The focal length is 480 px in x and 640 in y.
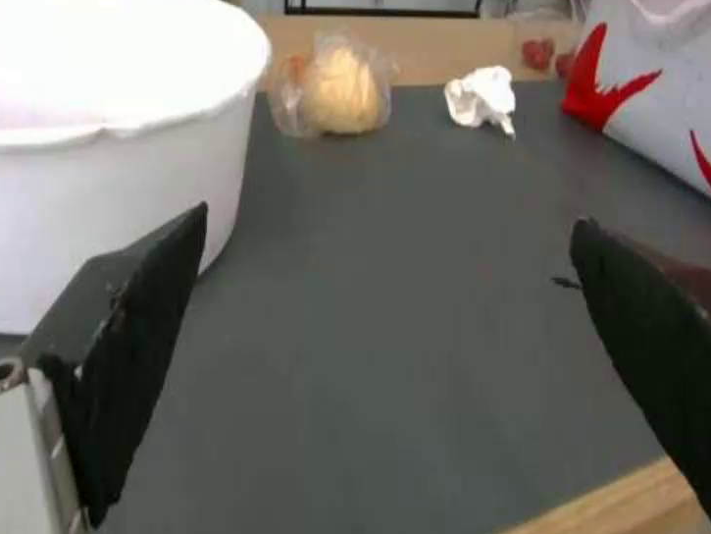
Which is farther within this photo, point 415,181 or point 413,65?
point 413,65

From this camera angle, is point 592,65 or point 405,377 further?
point 592,65

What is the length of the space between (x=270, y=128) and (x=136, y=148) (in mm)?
239

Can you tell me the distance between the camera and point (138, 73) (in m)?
0.357

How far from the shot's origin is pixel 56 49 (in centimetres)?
34.2

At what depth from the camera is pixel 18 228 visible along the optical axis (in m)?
0.197

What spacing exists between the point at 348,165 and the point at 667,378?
1.058ft

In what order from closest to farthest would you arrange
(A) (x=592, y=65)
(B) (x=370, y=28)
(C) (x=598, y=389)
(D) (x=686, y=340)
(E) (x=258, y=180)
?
(D) (x=686, y=340)
(C) (x=598, y=389)
(E) (x=258, y=180)
(A) (x=592, y=65)
(B) (x=370, y=28)

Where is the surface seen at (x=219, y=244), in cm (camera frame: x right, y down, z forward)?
(-8.2, -1.0, 28.6)

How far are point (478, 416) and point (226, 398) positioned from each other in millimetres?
123

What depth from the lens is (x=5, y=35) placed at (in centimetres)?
32.3

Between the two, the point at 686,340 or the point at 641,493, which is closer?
the point at 686,340

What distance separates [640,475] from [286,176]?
0.894ft

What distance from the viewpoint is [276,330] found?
26.3cm

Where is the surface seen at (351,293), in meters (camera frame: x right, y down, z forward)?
(-0.002, 0.012, 0.290)

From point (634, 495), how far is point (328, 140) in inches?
11.92

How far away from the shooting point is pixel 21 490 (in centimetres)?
6.2

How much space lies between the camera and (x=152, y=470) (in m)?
0.200

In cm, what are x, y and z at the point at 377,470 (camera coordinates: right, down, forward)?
(1.0, 6.7, 21.4)

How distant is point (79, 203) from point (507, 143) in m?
0.386

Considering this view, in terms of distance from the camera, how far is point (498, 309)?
296 millimetres

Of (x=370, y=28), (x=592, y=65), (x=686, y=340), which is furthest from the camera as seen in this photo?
(x=370, y=28)

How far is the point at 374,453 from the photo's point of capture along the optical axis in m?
0.219
